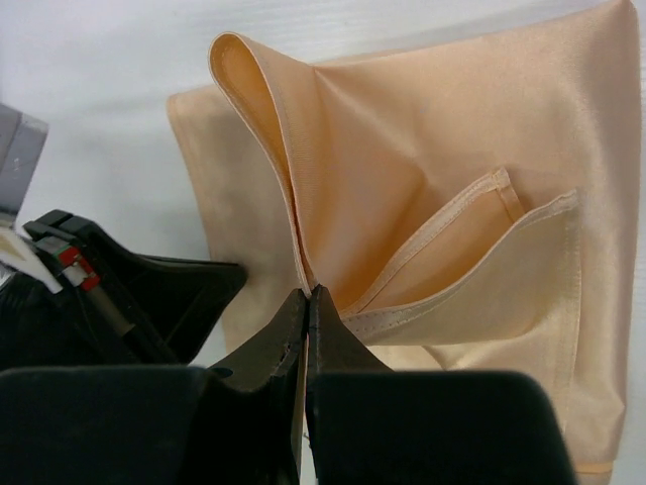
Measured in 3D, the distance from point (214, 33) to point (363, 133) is 11.4 centimetres.
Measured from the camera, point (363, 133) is 22.2 centimetres away.
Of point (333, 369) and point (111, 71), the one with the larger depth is point (111, 71).
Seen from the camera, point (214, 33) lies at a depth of 24.3 centimetres.
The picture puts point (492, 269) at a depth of 21.3 centimetres.
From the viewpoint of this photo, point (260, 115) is 17.5 centimetres away.
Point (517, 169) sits 21.3 centimetres from the camera.
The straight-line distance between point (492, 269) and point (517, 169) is 5.5 centimetres.
